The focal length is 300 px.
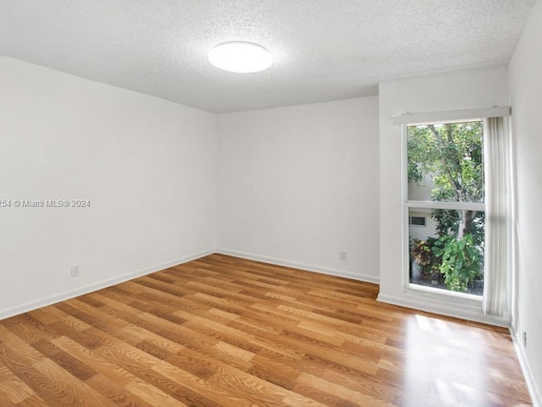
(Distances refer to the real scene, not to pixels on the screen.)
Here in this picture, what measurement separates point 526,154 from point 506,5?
100 centimetres

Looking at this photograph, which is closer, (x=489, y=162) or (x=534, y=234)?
(x=534, y=234)

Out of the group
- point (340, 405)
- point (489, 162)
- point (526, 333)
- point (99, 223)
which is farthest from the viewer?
point (99, 223)

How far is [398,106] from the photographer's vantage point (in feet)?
10.7

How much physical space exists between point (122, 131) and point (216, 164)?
1.83 metres

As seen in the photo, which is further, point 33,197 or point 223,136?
point 223,136

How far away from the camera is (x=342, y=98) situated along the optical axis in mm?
4041

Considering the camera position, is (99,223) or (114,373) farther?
(99,223)

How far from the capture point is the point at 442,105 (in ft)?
9.93

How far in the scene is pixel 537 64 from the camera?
1.78 metres

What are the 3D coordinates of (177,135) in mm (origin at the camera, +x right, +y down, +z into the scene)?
(-1454, -1051, 4614)

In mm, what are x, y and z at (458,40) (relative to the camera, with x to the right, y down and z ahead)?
(1475, -1280, 2337)

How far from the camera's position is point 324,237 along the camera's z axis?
4.36m

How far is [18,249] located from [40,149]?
103 centimetres

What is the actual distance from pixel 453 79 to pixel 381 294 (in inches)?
93.7

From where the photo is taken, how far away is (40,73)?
302 centimetres

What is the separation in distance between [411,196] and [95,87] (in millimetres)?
3861

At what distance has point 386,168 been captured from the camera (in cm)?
333

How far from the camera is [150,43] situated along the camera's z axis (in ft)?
7.98

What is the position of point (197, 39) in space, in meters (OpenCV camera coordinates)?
(-0.58, -1.29, 2.34)

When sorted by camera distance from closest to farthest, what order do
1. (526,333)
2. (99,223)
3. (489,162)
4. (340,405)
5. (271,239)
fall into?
(340,405) < (526,333) < (489,162) < (99,223) < (271,239)

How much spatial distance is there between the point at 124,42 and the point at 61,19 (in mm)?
439

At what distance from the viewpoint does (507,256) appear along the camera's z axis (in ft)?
9.09
